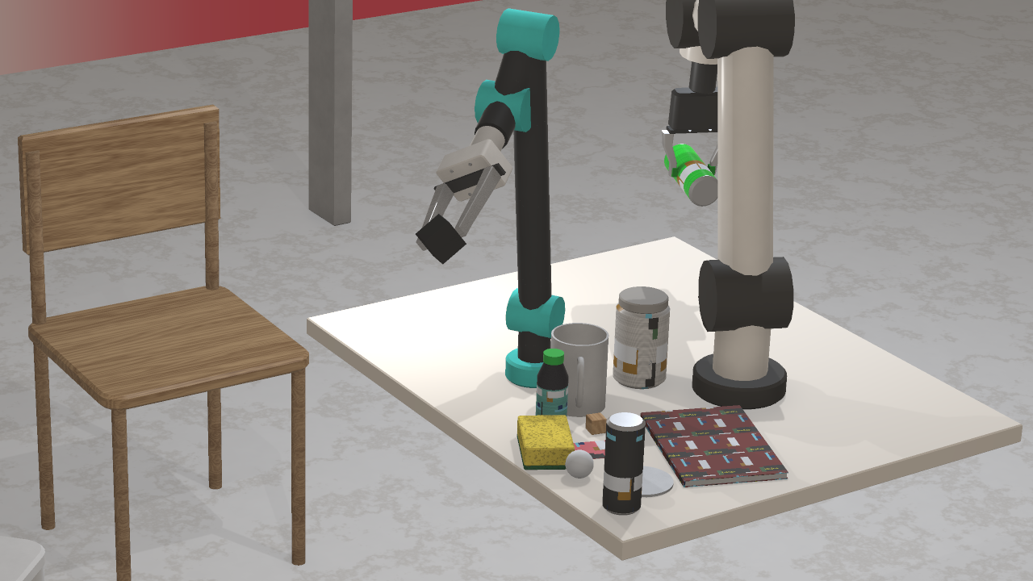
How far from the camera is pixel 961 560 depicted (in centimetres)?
531.3

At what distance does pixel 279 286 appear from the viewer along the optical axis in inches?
257.41

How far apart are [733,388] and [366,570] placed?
1.546 meters

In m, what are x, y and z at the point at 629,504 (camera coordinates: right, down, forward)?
(0.154, 0.292, 3.521)

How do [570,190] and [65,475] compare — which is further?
[570,190]

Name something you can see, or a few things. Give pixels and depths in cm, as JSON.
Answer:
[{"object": "jar", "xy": [641, 337], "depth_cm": 387.0}, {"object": "can", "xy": [694, 176], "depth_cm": 407.2}]

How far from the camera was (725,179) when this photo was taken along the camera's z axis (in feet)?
12.470

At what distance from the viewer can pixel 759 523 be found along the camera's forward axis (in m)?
5.436

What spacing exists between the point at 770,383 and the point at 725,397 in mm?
72

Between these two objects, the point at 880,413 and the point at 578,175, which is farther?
the point at 578,175

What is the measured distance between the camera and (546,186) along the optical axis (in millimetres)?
3770

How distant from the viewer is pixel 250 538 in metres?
5.303

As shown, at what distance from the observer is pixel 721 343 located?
12.660 ft

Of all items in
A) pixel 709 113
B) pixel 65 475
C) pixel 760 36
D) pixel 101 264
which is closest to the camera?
pixel 760 36

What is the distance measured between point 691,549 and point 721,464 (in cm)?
168.8

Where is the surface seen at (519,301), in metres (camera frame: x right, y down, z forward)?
(0.004, 0.016, 3.874)

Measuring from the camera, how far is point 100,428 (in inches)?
226.59

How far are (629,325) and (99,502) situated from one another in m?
1.918
